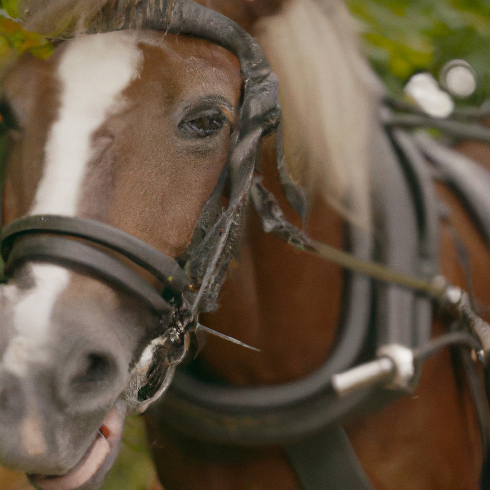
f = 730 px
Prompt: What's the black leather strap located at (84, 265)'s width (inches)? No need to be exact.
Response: About 1 inch

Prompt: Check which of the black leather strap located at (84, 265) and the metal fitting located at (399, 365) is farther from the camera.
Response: The metal fitting

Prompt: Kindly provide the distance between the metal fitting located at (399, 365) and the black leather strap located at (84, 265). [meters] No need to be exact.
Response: About 0.40 meters

